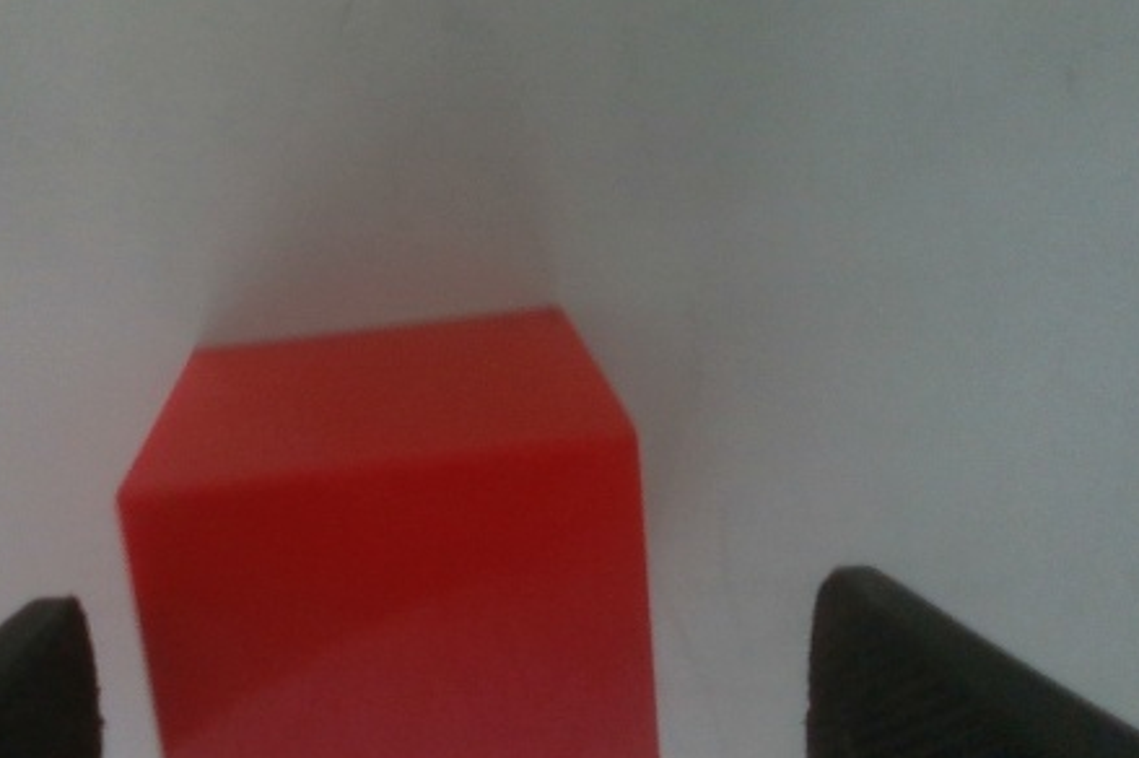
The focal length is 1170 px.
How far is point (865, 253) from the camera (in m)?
0.166
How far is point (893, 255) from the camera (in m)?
0.166
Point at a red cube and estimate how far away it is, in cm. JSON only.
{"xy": [385, 569], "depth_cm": 11.3}
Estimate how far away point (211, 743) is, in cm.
11.5
